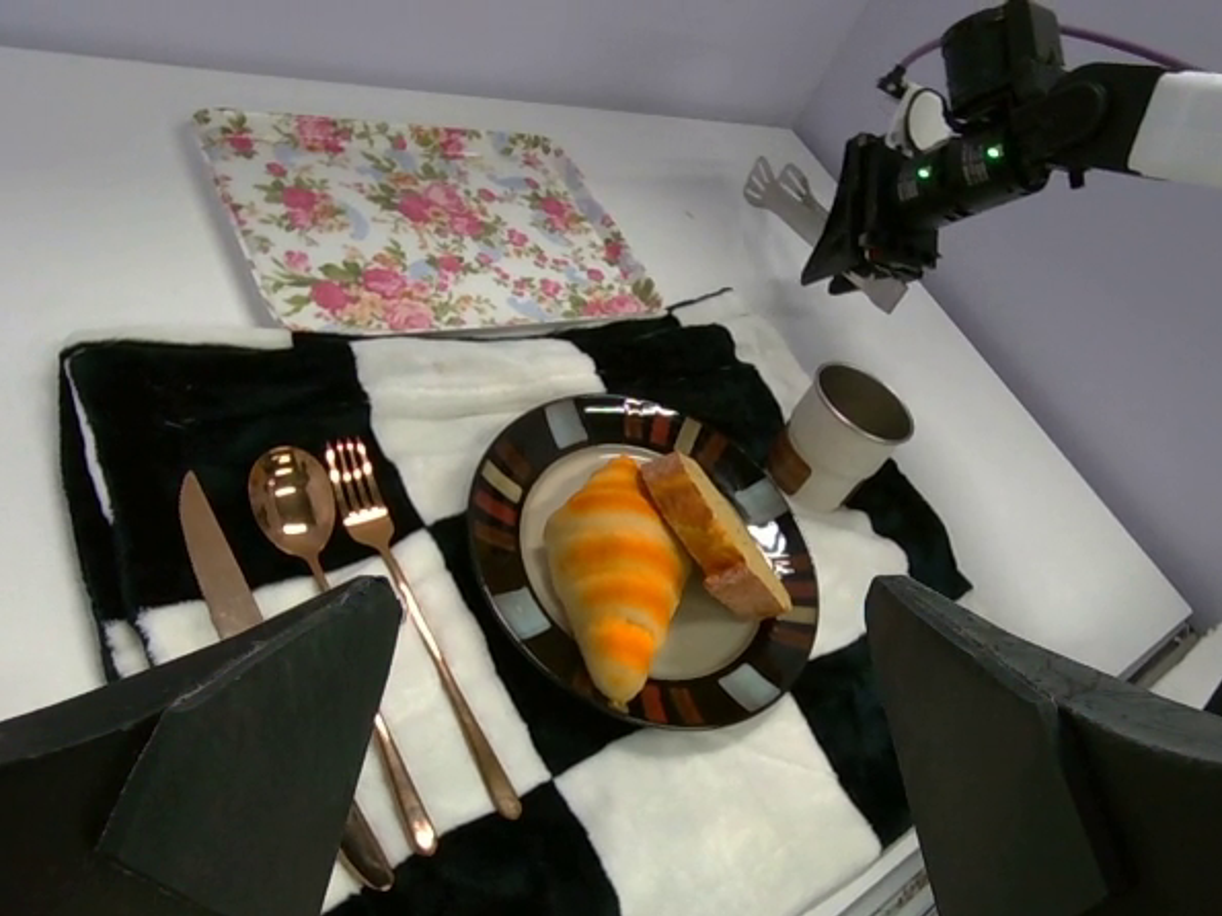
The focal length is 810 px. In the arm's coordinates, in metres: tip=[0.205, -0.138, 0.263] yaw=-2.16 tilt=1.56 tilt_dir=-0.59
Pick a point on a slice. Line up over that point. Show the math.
Slice: pixel (742, 580)
Spot straight below the gripper: (392, 889)
Error right in the picture ≈ 0.138 m
Error up in the picture ≈ 0.150 m
Picture right, in the arm's axes = (cos(yaw), sin(yaw)) = (cos(-2.16), sin(-2.16)) = (-0.556, -0.831)
Picture up, in the arm's axes = (-sin(yaw), cos(yaw)) = (0.831, -0.556)
Move = error right × picture right + error up × picture up = 0.138 × (-0.556, -0.831) + 0.150 × (0.831, -0.556) = (0.048, -0.198) m
Goal = tip + move = (0.205, -0.138) + (0.048, -0.198) = (0.253, -0.336) m
Distance to move = √(0.048² + (-0.198)²) = 0.204 m
Already lined up (within 0.02 m)? 0.204 ≥ 0.02, so no
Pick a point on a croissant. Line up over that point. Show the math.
Croissant: pixel (619, 569)
Spot straight below the gripper: (392, 889)
Error right in the picture ≈ 0.077 m
Error up in the picture ≈ 0.150 m
Picture right, in the arm's axes = (cos(yaw), sin(yaw)) = (cos(-2.16), sin(-2.16)) = (-0.556, -0.831)
Picture up, in the arm's axes = (-sin(yaw), cos(yaw)) = (0.831, -0.556)
Move = error right × picture right + error up × picture up = 0.077 × (-0.556, -0.831) + 0.150 × (0.831, -0.556) = (0.082, -0.147) m
Goal = tip + move = (0.205, -0.138) + (0.082, -0.147) = (0.287, -0.285) m
Distance to move = √(0.082² + (-0.147)²) = 0.168 m
Already lined up (within 0.02 m)? 0.168 ≥ 0.02, so no
